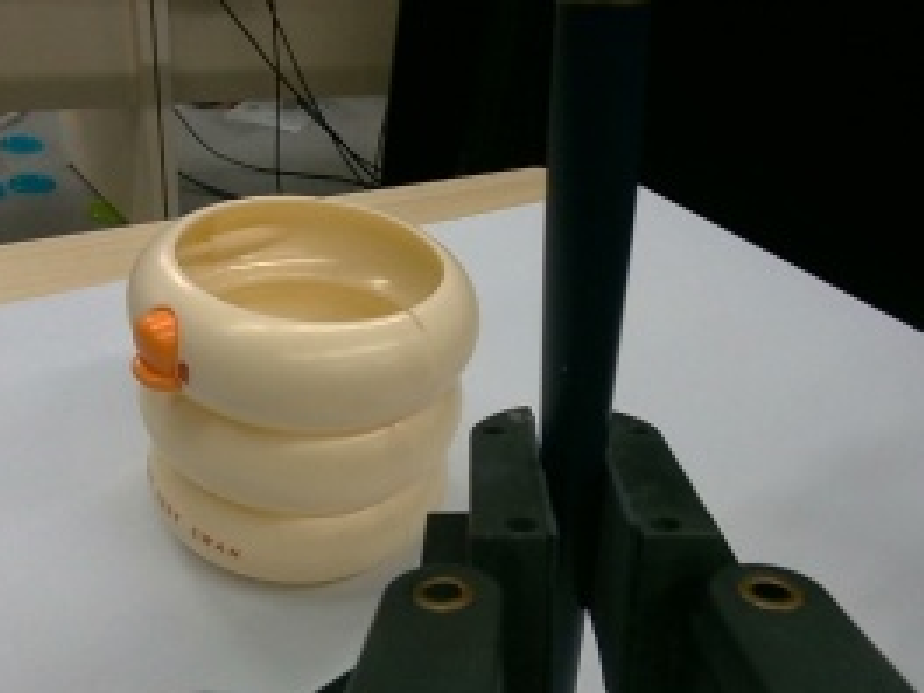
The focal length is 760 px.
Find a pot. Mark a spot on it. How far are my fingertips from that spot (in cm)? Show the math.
Where the fingertips would meet: pixel (561, 470), depth ≈ 11.4 cm
Pot: pixel (302, 390), depth ≈ 19.7 cm
Ahead = object depth − fingertip depth = 19.7 − 11.4 = 8.3 cm
Right of the fingertips ≈ -6.0 cm
Down from the fingertips ≈ -1.5 cm
Straight-line distance = √(ahead² + right² + down²) = √(8.3² + (-6.0)² + (-1.5)²) = 10.4 cm
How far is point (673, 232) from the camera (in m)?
0.555
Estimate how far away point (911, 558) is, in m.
0.324
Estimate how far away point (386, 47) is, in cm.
167.6
